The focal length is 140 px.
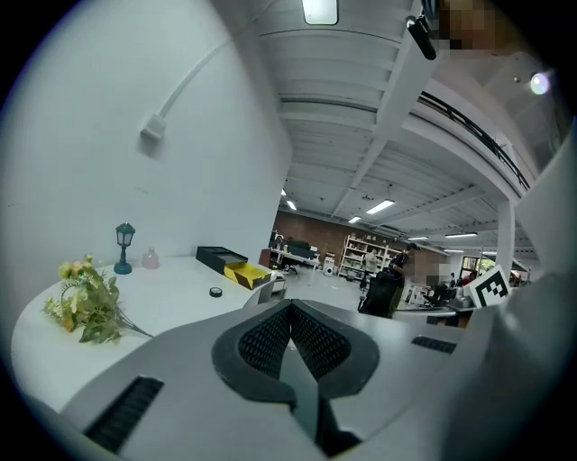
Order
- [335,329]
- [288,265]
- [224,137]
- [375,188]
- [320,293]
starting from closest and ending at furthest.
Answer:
[335,329] → [224,137] → [375,188] → [320,293] → [288,265]

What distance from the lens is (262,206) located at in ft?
5.618

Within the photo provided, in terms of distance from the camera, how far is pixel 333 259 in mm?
5125

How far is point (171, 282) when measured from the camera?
1.364ft

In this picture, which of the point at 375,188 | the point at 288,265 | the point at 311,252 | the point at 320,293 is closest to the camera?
the point at 375,188

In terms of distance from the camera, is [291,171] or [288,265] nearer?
[291,171]

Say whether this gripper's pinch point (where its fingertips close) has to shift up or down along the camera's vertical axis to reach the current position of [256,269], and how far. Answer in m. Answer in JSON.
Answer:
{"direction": "down", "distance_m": 0.171}

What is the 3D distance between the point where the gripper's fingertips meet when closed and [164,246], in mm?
804

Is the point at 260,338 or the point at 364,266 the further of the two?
the point at 364,266

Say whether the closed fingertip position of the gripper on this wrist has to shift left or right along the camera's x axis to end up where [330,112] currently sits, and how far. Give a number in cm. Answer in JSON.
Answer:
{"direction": "right", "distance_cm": 47.4}

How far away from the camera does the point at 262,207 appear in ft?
5.646

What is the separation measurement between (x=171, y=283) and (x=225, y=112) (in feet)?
3.392

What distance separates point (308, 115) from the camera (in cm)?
126.0

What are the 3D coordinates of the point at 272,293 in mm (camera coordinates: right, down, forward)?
(-213, 846, 1786)

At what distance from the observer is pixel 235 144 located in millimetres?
894

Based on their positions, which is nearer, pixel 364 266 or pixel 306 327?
pixel 306 327

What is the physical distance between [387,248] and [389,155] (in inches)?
170.14

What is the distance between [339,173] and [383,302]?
2.763 m

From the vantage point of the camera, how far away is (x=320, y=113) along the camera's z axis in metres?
1.228

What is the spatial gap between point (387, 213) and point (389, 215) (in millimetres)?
229

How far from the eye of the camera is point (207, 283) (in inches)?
20.57

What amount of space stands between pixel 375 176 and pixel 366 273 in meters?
3.787

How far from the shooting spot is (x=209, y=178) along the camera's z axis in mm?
772

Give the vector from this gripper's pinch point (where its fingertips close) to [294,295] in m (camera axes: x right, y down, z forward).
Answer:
(0.139, 1.406, 2.882)

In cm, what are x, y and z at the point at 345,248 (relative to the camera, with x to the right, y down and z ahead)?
(226.0, 61.3, 505.4)

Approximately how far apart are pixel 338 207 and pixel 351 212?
0.653 metres

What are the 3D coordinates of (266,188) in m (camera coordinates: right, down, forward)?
(-0.277, -0.576, 1.676)
